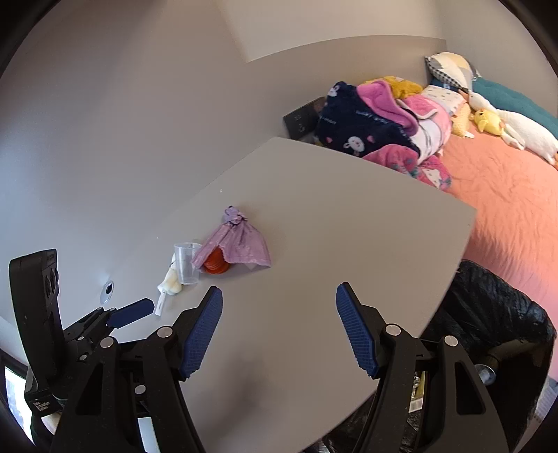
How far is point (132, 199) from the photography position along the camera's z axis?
1.234 ft

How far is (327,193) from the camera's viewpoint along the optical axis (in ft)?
1.09

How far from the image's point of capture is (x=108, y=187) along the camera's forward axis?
330mm

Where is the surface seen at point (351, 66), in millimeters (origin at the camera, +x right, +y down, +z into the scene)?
(249, -589, 546)

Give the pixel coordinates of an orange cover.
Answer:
(505, 194)

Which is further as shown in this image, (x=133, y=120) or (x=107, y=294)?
(x=107, y=294)

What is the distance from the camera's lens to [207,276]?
0.31 metres

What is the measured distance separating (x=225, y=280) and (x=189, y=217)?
0.653 feet

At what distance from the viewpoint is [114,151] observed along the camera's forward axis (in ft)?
1.00

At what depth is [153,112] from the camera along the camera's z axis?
1.055 feet

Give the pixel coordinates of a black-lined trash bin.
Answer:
(488, 307)

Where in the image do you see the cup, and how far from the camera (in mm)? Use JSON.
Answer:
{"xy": [186, 262], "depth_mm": 278}

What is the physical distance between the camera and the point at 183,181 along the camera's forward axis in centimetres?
43.6

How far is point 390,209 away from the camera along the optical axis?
274mm

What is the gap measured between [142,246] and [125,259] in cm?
6.0

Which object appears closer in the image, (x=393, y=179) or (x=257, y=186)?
(x=393, y=179)

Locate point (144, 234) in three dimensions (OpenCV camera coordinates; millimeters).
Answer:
(-313, 0, 427)

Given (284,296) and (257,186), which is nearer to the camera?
(284,296)

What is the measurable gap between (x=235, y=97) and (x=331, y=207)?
0.34 metres

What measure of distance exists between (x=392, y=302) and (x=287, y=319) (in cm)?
11.9
